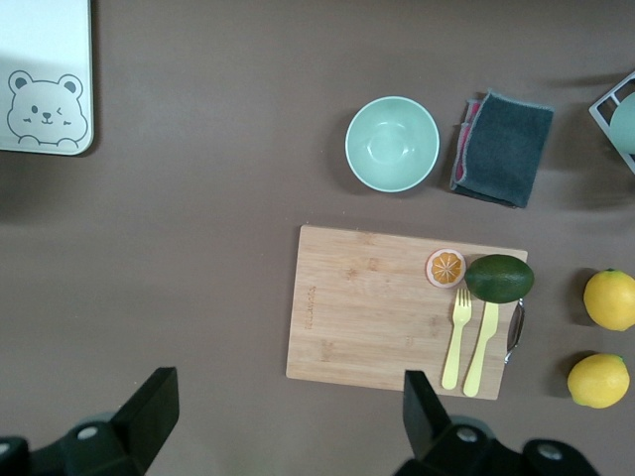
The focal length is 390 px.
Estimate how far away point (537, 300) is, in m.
0.573
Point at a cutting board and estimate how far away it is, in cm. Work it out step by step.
Location: (371, 321)
Endpoints: (396, 389), (414, 237)
Apparent size = sqrt((414 - 396)^2 + (389 - 237)^2) = 153 px
Real size ≈ 23.7 cm
Distance = focal length * real size / apparent size = 390 * 23.7 / 153 = 60.4 cm
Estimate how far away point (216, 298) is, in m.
0.588
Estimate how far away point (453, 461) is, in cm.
9.4
